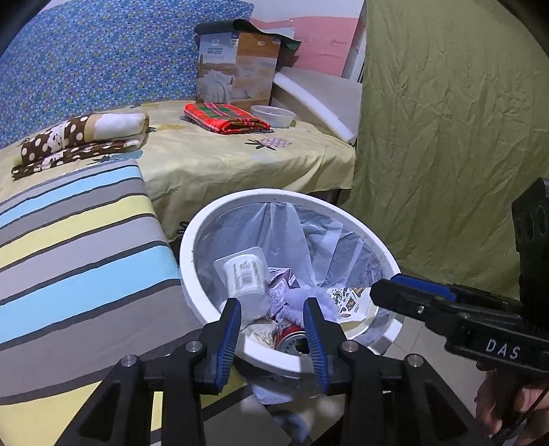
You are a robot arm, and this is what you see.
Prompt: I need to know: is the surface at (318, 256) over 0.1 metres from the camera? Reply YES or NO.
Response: YES

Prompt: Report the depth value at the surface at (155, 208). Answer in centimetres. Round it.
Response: 47 centimetres

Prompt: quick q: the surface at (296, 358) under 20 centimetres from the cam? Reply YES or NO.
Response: YES

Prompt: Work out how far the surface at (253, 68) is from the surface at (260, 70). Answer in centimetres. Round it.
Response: 5 centimetres

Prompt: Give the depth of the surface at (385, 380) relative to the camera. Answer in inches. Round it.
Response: 2 inches

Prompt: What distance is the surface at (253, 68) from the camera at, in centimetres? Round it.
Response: 97 centimetres

